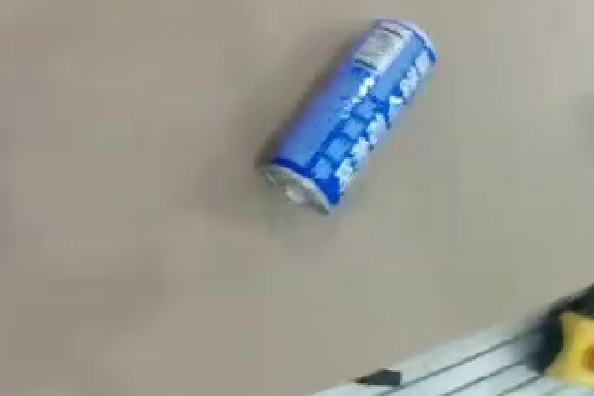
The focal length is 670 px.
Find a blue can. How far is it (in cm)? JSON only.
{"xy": [352, 111], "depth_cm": 40.5}
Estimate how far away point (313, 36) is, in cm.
44.4
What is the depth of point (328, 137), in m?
0.401
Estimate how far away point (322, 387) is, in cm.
47.6
